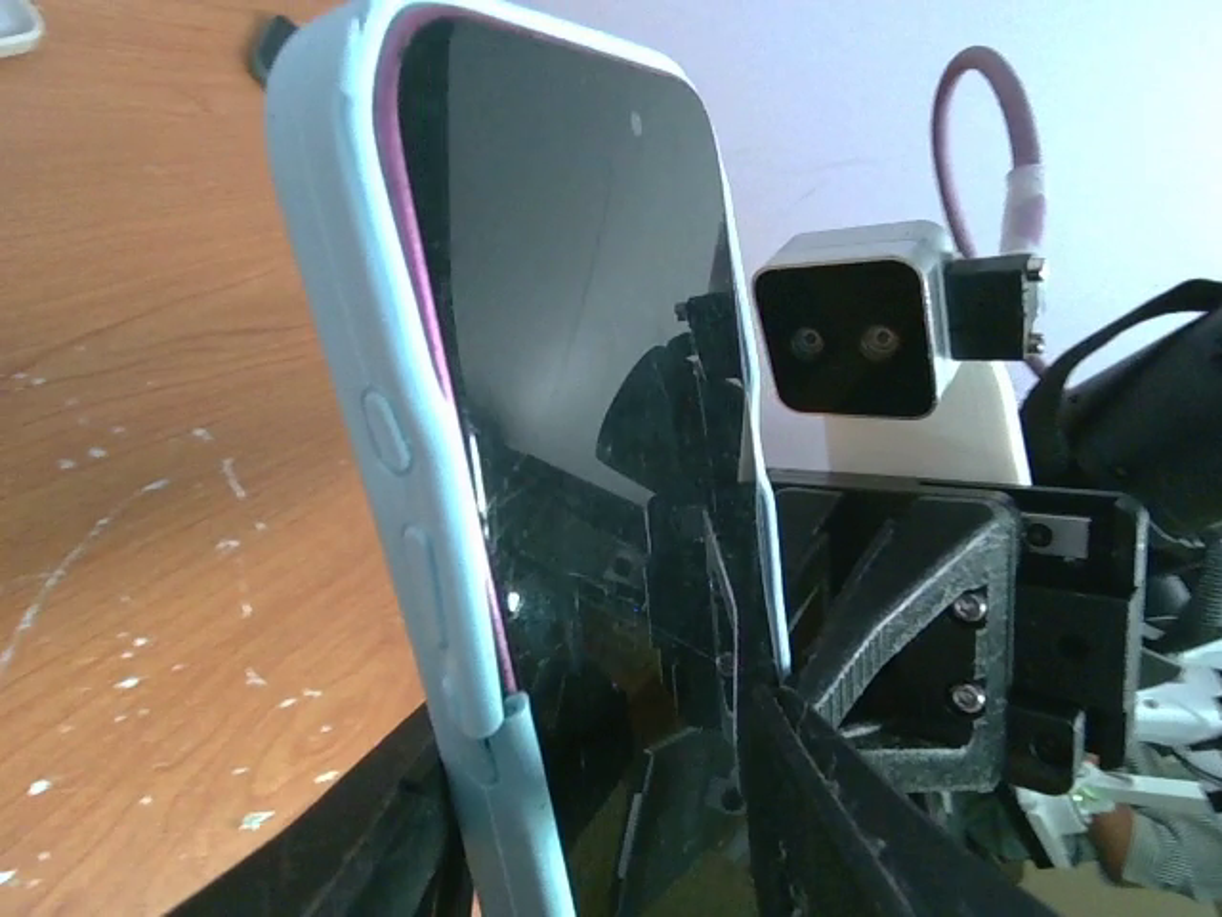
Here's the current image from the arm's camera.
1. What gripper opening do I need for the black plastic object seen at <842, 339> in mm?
~39 mm.
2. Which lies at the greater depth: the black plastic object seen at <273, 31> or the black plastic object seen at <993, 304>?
The black plastic object seen at <273, 31>.
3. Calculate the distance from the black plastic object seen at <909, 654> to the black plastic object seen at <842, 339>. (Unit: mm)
~74 mm.
